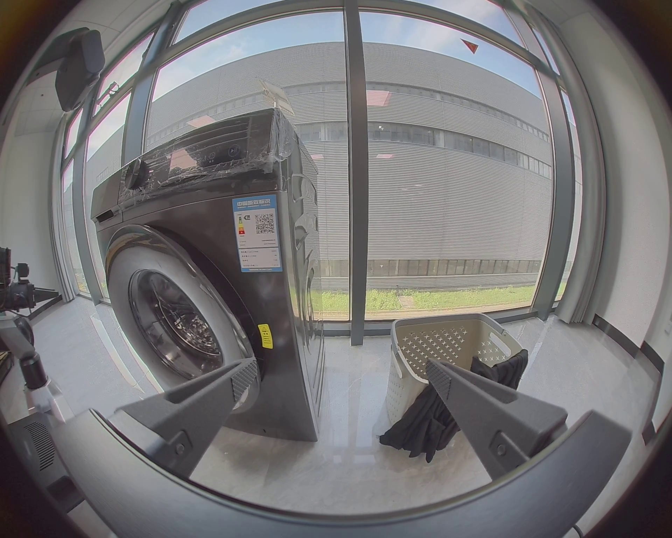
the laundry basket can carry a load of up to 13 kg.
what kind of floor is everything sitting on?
a shiny, light grey tiled floor

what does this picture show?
a fisheye view past a gripper's open jaws of a dark front-loading appliance and a basket with black fabric hanging over its side, in front of tall windows.

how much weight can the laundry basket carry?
it can carry up to 13 kg.

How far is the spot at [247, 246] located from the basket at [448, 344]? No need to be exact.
Roughly 68 centimetres

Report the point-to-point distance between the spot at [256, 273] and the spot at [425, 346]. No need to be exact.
Roughly 58 centimetres

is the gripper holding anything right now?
no, it looks empty

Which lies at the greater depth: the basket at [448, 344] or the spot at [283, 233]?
The basket at [448, 344]

